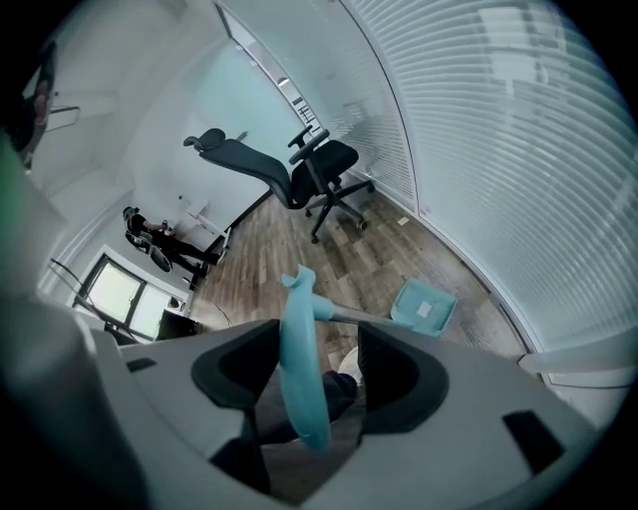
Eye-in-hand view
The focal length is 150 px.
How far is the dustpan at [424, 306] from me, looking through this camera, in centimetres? 58.0
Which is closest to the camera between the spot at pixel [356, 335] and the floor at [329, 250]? spot at pixel [356, 335]
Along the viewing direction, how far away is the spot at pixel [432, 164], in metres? 0.475
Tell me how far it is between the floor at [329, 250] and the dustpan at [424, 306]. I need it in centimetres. 70.6
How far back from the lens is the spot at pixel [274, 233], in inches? 66.9
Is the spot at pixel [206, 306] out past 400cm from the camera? no
